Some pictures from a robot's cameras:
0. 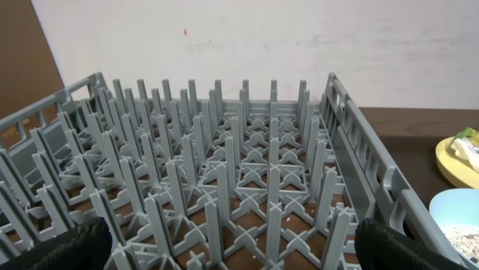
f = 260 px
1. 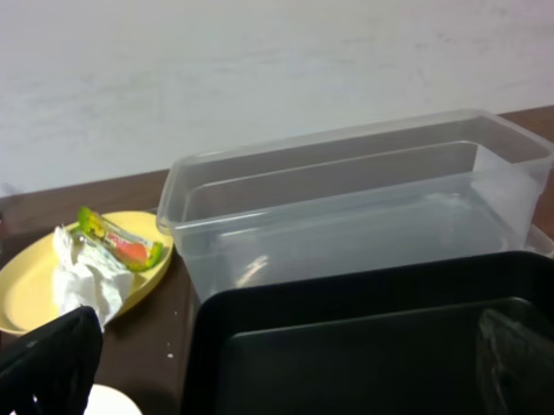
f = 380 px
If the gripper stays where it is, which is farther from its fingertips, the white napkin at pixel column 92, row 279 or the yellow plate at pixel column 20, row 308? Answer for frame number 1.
yellow plate

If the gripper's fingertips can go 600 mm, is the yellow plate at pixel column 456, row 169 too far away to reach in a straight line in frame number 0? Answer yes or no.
no

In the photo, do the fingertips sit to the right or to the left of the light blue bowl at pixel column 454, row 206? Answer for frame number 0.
left

